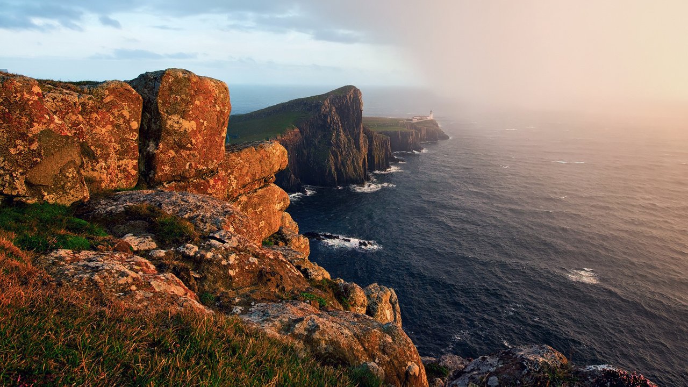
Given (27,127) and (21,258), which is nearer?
(21,258)

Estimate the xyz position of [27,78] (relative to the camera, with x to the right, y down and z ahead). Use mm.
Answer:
(-13427, -4863, 13266)

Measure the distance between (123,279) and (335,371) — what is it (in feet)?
20.3

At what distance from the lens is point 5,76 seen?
1295 cm

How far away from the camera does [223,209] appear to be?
17.4m

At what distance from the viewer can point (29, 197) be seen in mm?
12516

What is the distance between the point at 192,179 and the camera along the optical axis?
70.7 ft

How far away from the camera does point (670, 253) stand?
202ft

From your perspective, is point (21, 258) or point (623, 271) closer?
point (21, 258)

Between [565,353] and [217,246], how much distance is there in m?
45.9

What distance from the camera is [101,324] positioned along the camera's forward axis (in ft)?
18.3

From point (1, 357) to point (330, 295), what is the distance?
12.6 m

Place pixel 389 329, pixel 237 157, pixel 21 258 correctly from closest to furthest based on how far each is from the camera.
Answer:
1. pixel 21 258
2. pixel 389 329
3. pixel 237 157

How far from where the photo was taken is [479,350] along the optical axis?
135ft

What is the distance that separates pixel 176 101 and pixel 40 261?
14062 millimetres

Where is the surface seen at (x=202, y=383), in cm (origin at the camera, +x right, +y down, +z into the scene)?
(-219, 295, 486)

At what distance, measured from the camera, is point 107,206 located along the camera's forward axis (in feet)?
47.5

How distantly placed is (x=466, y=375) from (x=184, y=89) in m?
21.5

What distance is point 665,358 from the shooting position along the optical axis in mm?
39906

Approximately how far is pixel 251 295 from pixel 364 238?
61.6 metres

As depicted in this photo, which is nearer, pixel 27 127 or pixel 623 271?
pixel 27 127

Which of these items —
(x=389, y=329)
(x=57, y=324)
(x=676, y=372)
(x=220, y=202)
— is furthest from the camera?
(x=676, y=372)

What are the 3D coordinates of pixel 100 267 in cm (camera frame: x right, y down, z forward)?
(-672, 204, 865)
